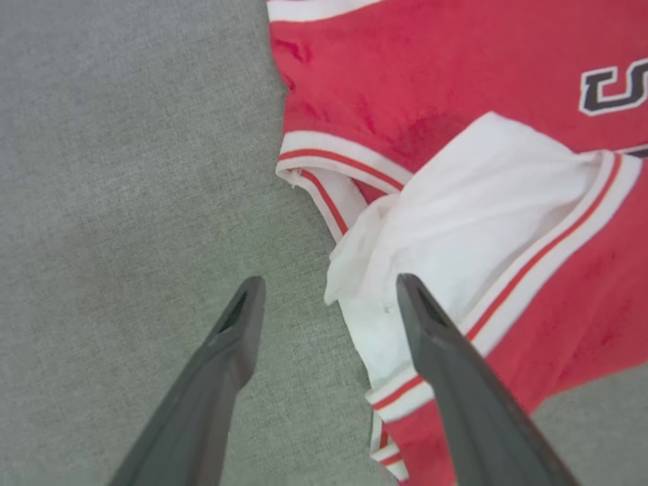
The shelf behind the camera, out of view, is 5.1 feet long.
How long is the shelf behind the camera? The shelf behind the camera is 5.1 feet long.
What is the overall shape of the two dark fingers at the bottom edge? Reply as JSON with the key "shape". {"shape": "long and tapered"}
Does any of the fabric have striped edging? Yes, some of the fabric has striped edging.
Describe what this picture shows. A rumpled red and white jersey-like garment with striped trim lies on a grey surface.
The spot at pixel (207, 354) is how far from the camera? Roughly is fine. 7 centimeters
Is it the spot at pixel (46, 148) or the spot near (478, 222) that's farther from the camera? the spot at pixel (46, 148)
